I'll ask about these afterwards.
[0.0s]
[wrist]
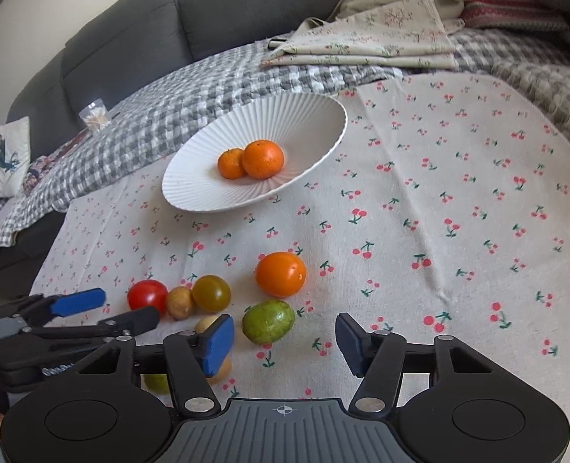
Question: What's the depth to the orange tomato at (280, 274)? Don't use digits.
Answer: twenty centimetres

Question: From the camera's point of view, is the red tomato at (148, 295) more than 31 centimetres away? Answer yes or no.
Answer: no

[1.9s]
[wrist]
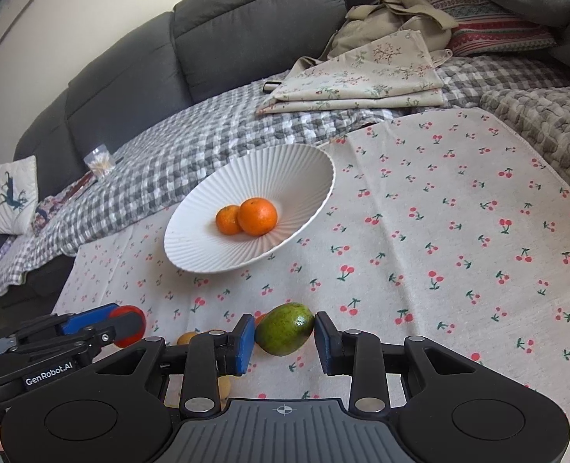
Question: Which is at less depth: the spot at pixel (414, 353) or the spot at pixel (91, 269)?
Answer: the spot at pixel (414, 353)

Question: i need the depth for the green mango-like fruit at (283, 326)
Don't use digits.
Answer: thirteen centimetres

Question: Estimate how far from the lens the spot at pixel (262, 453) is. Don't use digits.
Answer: four centimetres

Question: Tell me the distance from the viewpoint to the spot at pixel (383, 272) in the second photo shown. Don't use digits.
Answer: twenty-three centimetres

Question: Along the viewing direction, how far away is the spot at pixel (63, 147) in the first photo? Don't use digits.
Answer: eighty-eight centimetres

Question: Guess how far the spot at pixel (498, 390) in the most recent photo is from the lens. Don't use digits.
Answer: five centimetres

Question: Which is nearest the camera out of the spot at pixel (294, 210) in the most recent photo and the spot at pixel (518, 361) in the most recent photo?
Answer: the spot at pixel (518, 361) in the most recent photo

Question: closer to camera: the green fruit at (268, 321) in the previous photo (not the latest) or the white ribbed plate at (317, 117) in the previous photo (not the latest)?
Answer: the green fruit

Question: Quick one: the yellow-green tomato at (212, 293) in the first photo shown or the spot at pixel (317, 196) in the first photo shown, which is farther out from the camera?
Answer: the spot at pixel (317, 196) in the first photo shown

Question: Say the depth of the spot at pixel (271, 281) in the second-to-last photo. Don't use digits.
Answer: twenty centimetres

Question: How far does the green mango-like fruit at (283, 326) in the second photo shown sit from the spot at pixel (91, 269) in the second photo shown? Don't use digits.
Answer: forty-nine centimetres

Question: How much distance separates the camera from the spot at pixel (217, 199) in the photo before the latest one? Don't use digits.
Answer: twenty-eight centimetres

